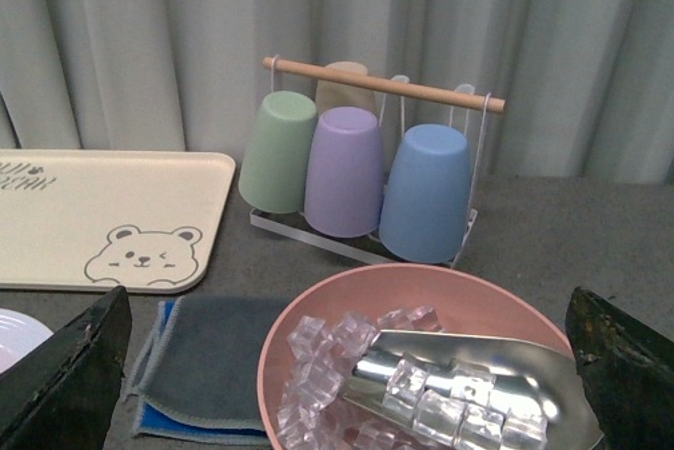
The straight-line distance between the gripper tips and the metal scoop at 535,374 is 26.4cm.
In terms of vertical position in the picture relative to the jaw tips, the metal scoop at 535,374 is further down.
